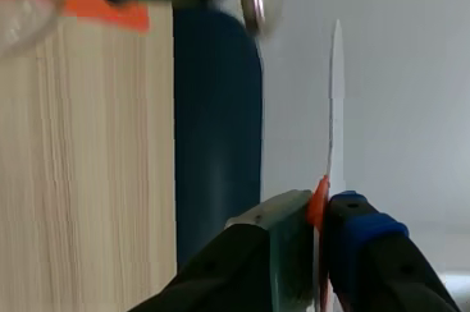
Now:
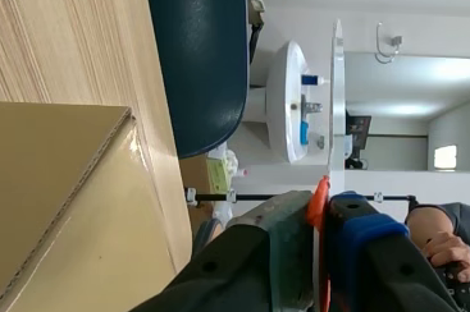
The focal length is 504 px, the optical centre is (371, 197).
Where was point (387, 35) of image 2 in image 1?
hidden
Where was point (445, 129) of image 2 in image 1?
out of view
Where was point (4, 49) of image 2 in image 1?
[60, 279]
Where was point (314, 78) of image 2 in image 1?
hidden
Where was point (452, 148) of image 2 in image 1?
out of view
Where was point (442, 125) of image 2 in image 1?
out of view
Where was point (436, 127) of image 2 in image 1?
out of view
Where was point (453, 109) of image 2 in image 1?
out of view
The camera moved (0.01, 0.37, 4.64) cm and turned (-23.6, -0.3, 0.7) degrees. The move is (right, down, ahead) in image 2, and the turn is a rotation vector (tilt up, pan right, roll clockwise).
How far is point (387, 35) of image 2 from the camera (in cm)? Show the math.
In image 1: hidden, so can't triangulate
Depth by eye: about 257.5 cm
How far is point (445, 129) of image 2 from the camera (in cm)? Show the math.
In image 1: out of view, so can't triangulate
Depth by eye: about 316.9 cm
